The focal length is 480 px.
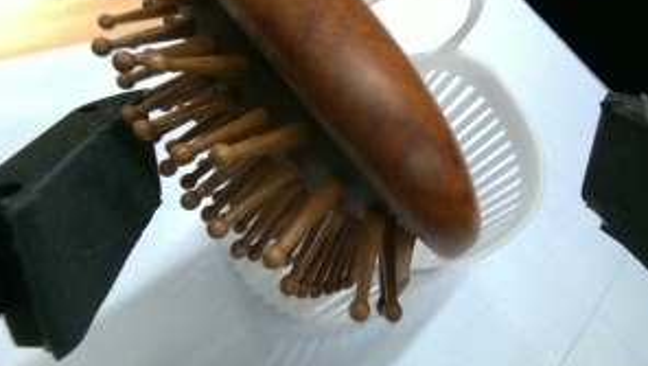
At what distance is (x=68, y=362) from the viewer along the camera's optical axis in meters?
0.19

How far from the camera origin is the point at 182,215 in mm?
233

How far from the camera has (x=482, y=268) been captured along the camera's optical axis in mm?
290

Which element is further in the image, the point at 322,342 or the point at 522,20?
the point at 522,20

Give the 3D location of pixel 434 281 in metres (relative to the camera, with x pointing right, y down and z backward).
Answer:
(0.063, 0.056, -0.272)

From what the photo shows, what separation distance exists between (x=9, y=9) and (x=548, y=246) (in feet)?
1.19

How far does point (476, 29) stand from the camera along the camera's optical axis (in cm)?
43.1

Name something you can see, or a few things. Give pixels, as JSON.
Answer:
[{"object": "brush", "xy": [338, 82]}]

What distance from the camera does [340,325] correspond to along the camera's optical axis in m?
0.24

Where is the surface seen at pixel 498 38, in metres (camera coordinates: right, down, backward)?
(0.166, -0.138, -0.439)

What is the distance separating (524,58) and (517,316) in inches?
10.37

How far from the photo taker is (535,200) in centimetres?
19.3

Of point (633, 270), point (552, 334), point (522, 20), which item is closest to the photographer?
point (552, 334)

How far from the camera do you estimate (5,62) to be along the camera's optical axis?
0.770ft

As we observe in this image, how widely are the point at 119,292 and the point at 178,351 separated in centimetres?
3.5

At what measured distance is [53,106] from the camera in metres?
0.23

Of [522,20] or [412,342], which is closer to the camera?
[412,342]

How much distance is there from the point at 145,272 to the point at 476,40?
343mm
